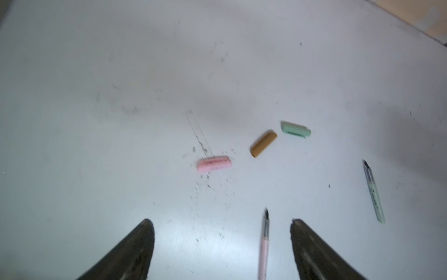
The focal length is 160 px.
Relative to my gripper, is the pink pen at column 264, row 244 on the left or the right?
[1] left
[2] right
2
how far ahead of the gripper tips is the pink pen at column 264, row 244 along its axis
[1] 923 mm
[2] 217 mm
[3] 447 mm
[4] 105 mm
4
